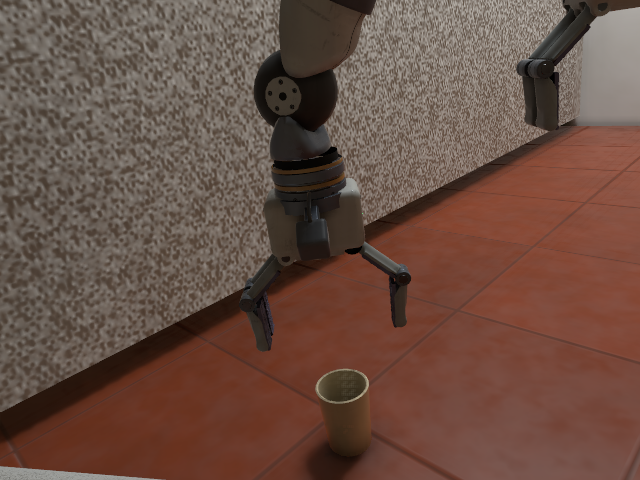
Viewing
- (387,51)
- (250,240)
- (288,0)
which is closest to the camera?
(288,0)

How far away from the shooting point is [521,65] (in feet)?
1.415

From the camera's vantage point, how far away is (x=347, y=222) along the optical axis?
1.358 ft

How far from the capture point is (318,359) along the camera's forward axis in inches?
28.80

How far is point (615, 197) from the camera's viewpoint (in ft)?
3.893

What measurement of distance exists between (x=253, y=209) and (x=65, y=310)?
0.344 m

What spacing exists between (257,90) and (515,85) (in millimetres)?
1362

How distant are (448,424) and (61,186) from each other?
1.897ft

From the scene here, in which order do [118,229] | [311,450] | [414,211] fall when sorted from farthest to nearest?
[414,211] > [118,229] > [311,450]

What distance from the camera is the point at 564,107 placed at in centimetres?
182.5

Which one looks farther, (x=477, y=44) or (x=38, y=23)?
(x=477, y=44)

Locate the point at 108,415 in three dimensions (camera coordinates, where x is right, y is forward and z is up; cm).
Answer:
(-29.6, 67.8, -24.5)

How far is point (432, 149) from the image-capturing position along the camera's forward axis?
4.094 ft

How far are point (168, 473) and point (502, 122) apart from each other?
134.7cm

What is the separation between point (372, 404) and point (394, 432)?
0.185 feet

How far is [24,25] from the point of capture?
1.926 feet

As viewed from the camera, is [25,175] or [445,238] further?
[445,238]

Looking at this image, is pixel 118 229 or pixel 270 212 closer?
pixel 270 212

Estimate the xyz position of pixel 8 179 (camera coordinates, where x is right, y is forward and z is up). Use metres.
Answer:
(-0.386, 0.601, 0.075)

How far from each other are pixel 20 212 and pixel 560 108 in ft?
5.894

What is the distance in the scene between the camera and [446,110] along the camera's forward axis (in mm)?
1265

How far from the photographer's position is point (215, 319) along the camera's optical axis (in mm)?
895

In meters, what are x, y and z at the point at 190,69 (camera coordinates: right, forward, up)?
(-0.199, 0.746, 0.263)
